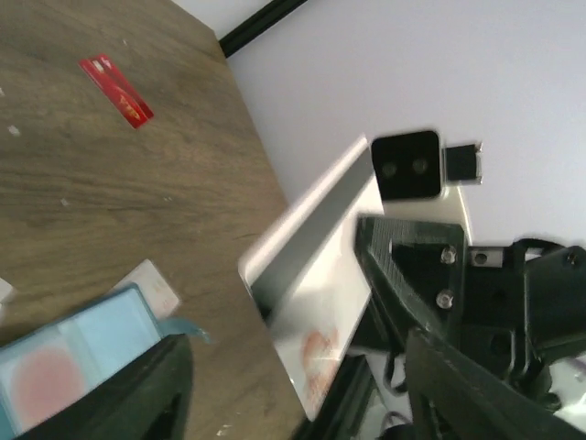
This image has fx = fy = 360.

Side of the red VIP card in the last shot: left.
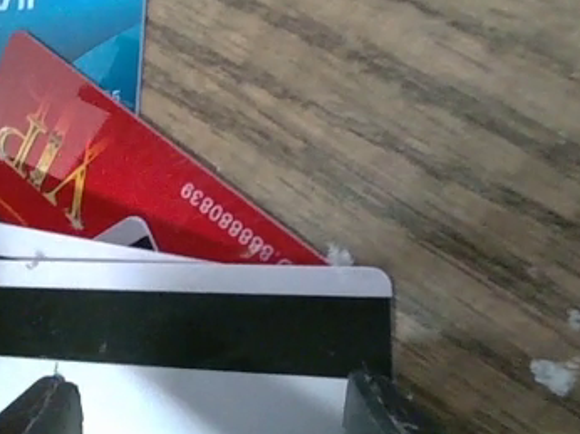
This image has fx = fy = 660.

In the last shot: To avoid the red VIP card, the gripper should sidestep right.
